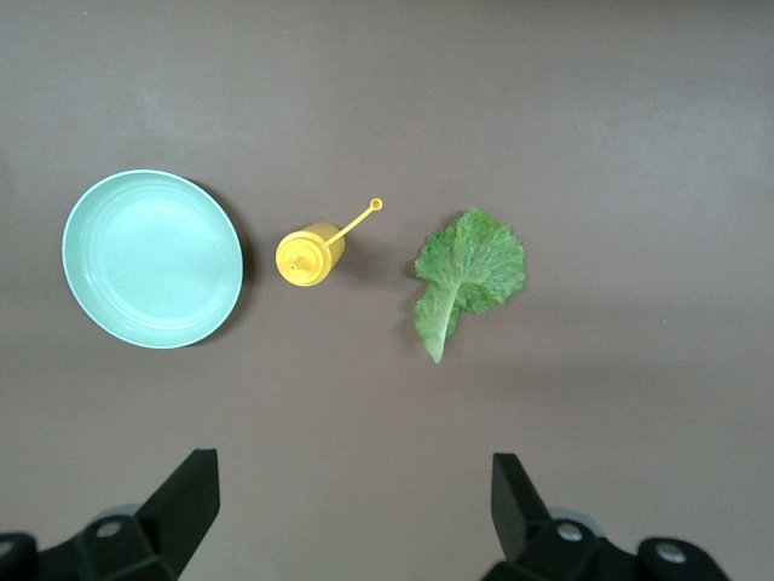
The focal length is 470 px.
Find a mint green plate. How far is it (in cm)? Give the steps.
Location: (151, 253)
Opposite edges: (69, 218), (235, 300)
Apparent size = sqrt((235 - 69)^2 + (300 - 218)^2) = 185 px
Real size: about 19.7 cm
Distance = focal length * real size / apparent size = 470 * 19.7 / 185 = 50.0 cm
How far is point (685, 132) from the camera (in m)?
0.513
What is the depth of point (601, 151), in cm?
51.7
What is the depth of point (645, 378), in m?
0.573
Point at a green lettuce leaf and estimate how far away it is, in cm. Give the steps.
Location: (472, 265)
Opposite edges: (416, 314), (511, 231)
Apparent size = sqrt((511 - 416)^2 + (314 - 231)^2) = 126 px
Real size: about 14.1 cm
Distance = focal length * real size / apparent size = 470 * 14.1 / 126 = 52.6 cm
